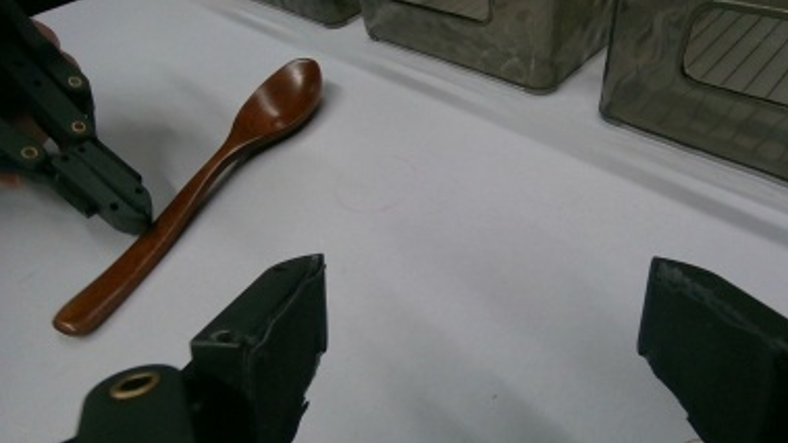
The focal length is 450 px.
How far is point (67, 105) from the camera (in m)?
0.20
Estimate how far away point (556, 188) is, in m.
0.20
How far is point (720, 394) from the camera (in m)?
0.07
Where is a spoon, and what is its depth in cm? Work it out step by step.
Pixel: (206, 190)
Opposite edges: (55, 328), (319, 68)
Apparent size = √((319 − 55)² + (328 − 68)²) = 371 px
True size ≈ 17.7 cm
Distance = focal length × true size ÷ apparent size = 450 × 17.7 ÷ 371 = 21.5 cm
